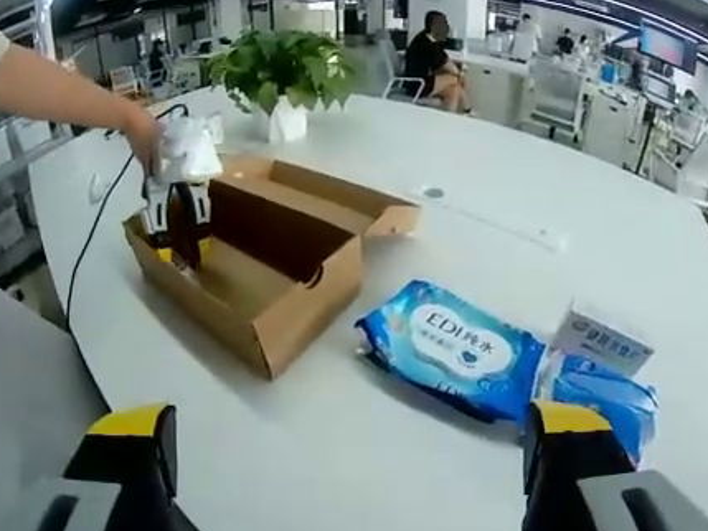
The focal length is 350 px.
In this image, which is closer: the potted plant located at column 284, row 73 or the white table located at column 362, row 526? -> white table
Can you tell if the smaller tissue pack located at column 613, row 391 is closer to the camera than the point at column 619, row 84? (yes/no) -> yes
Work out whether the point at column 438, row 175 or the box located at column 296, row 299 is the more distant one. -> point at column 438, row 175
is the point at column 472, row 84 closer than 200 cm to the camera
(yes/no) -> no
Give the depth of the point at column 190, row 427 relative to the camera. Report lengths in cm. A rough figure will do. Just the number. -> 28
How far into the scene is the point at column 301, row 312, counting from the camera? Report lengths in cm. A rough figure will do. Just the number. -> 32
